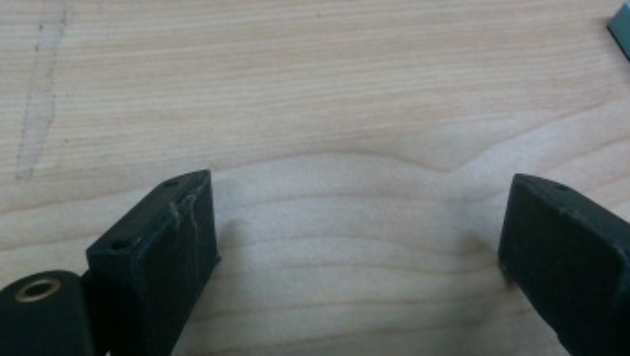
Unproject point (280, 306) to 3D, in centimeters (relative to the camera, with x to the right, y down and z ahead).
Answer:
(-0.8, 3.1, 9.4)

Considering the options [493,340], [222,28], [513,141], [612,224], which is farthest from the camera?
[222,28]

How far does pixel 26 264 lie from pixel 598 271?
0.13 metres

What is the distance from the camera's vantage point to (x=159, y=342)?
0.217 ft

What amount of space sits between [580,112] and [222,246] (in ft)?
0.37

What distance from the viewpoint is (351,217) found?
0.343 ft

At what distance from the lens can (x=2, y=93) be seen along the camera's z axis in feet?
0.42

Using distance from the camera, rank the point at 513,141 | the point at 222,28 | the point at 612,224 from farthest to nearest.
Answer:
the point at 222,28
the point at 513,141
the point at 612,224

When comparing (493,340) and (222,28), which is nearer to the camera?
(493,340)

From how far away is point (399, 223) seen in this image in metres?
0.10

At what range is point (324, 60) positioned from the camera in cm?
13.1

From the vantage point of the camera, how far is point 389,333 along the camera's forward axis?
0.299ft

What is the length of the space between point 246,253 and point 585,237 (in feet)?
0.24

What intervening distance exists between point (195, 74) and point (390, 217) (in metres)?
0.08

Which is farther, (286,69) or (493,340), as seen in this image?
(286,69)

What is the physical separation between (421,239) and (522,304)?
2.8 cm

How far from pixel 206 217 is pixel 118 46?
88 mm

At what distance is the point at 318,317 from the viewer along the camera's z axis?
3.66 inches

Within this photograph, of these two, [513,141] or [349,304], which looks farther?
[513,141]

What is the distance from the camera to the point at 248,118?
0.12 meters

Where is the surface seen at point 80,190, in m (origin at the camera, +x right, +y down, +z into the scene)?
(-0.066, 0.004, 0.110)

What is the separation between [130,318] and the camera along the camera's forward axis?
0.202ft

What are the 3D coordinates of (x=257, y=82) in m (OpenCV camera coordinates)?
(-0.019, -0.031, 0.127)
